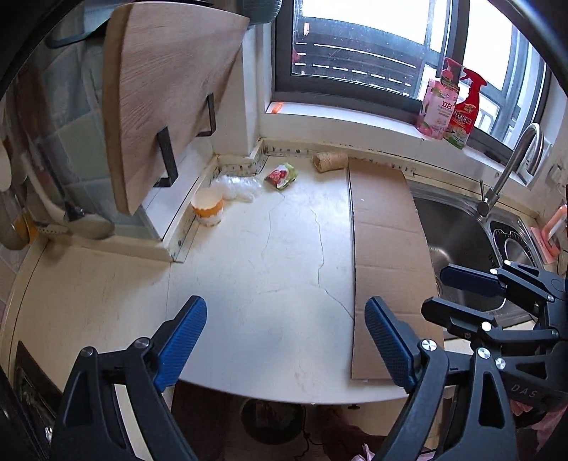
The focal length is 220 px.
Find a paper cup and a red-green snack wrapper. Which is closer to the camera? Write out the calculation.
Paper cup: pixel (208, 210), depth: about 37.4 cm
Red-green snack wrapper: pixel (282, 175), depth: about 46.1 cm
Comparison: 37.4 < 46.1
Closer to the camera: paper cup
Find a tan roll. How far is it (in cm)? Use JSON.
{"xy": [329, 161], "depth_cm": 48.5}
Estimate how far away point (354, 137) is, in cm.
51.0
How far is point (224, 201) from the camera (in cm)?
44.7
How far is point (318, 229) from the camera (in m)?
0.40
